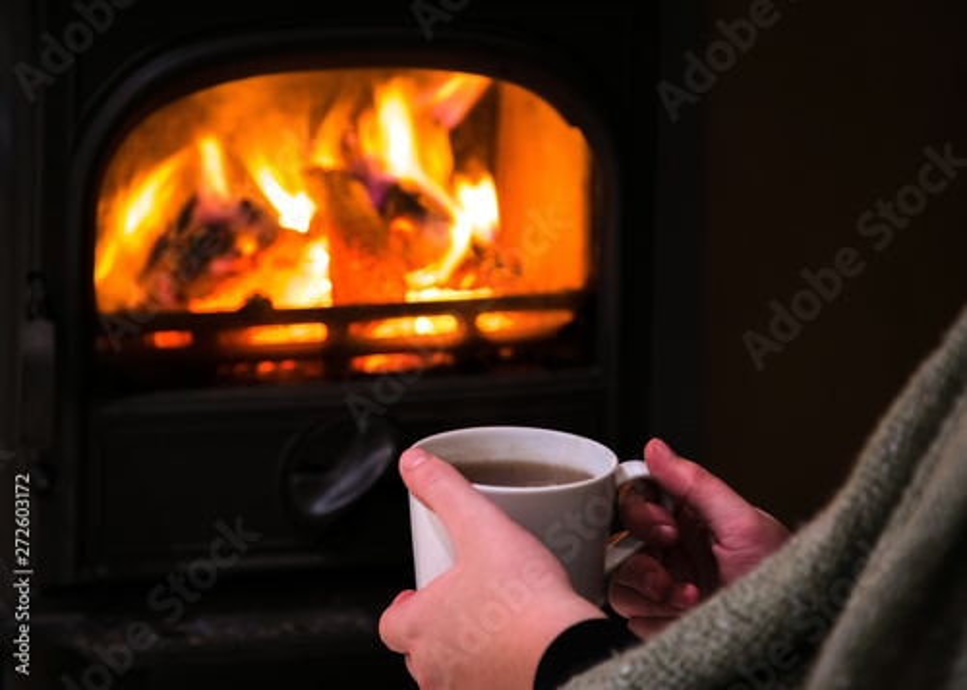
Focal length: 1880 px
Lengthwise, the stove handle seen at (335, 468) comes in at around 9.9 cm.
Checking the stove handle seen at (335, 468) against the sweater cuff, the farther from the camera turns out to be the stove handle.
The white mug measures 8.2 cm across.
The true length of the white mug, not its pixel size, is 11.9 cm.
